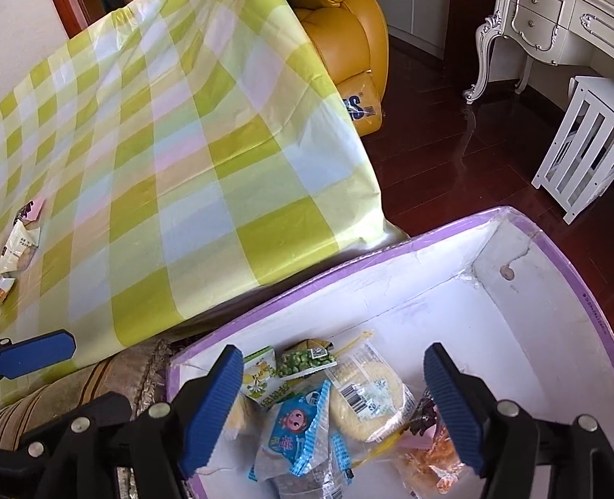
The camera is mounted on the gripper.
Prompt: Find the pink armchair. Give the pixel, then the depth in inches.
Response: This image doesn't seem to have a pink armchair in it.

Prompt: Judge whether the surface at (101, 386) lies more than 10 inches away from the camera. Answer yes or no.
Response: no

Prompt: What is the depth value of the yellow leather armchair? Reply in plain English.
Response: That's 30.8 inches.

